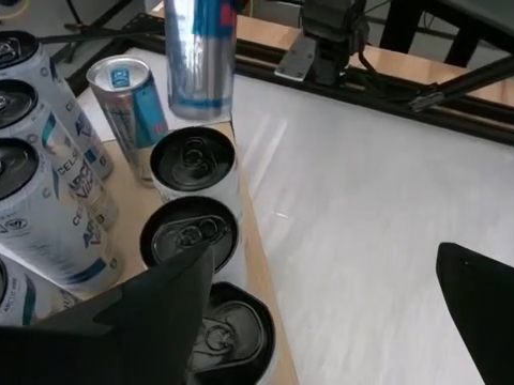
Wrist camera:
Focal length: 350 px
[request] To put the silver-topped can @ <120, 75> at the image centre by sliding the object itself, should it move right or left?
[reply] right
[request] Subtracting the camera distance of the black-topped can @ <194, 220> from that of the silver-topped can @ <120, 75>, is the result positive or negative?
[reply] positive
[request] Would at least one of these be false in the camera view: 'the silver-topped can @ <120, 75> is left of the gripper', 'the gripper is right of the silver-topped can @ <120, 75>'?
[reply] no
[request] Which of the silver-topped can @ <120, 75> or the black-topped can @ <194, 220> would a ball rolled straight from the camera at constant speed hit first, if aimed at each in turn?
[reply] the black-topped can
